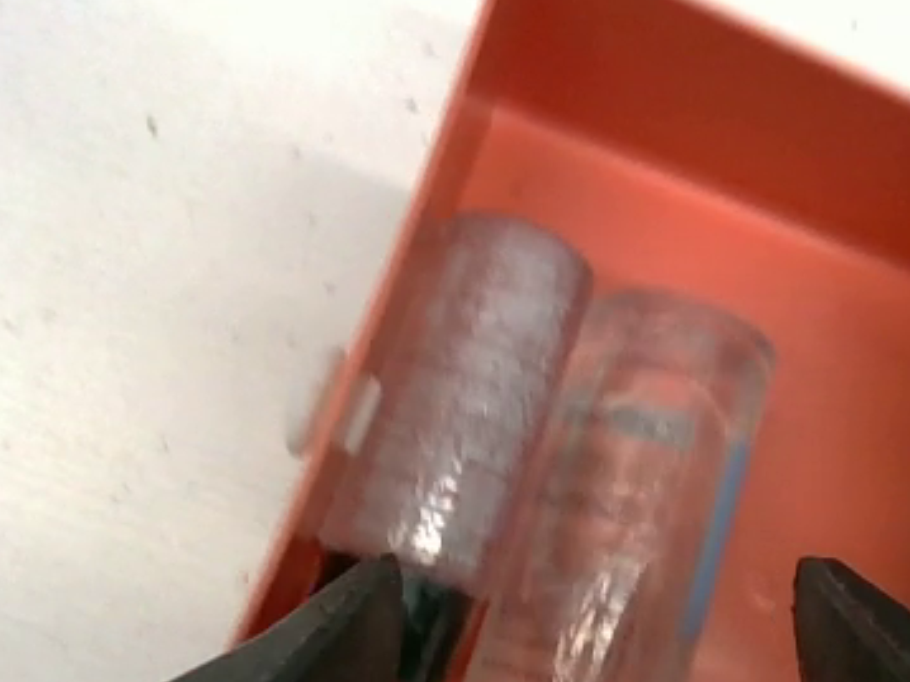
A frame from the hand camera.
Where would you grab the pulled-out orange drawer at [847, 143], its right or left side, to pull it out toward the nearest side edge of the image?
(1) left
(2) right

(2)

To approach the pulled-out orange drawer at [847, 143], should a gripper at the image's centre head left or right in the picture?
(1) right
(2) left

(1)

